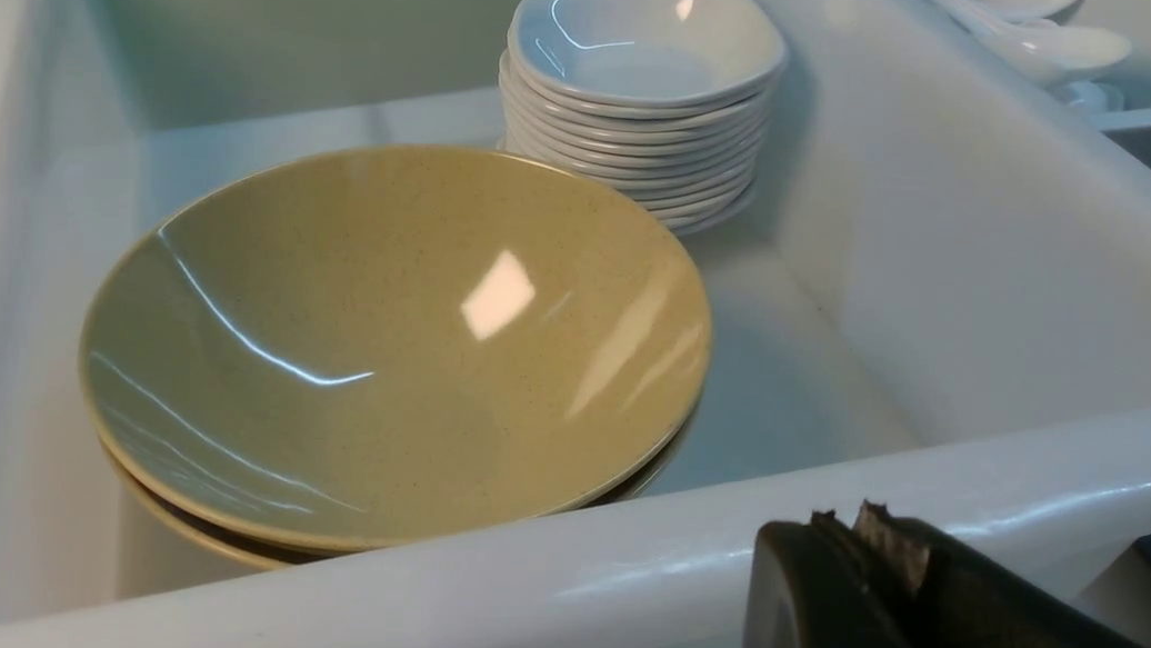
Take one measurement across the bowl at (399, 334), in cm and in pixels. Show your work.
True size ≈ 21.6 cm
Opposite edges: (87, 404), (700, 280)
Size in the image = √((700 − 87)² + (404 − 280)²) = 625 px
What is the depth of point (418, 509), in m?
0.386
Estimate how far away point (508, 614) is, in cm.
21.7
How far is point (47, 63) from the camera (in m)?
0.475
